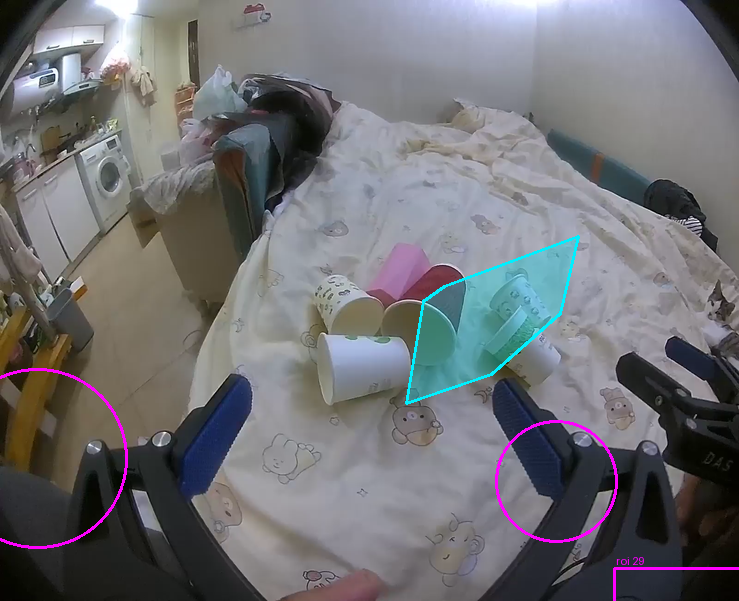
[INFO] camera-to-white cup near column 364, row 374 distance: 25 cm.
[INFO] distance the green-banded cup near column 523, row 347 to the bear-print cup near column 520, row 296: 9 cm.
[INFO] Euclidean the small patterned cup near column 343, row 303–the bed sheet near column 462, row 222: 38 cm.
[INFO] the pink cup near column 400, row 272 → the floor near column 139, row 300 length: 136 cm.
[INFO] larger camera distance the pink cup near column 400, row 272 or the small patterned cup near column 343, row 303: The pink cup.
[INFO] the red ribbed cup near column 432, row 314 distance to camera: 27 cm.
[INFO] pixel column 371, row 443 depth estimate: 24 cm.
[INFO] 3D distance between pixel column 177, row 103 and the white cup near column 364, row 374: 374 cm.
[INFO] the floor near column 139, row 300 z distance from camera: 105 cm.
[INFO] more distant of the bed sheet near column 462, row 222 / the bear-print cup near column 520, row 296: The bed sheet.
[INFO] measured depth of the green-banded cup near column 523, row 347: 28 cm.
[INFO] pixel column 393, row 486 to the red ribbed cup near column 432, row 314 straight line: 17 cm.
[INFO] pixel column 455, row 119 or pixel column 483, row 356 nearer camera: Pixel column 483, row 356.
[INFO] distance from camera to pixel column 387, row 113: 140 cm.
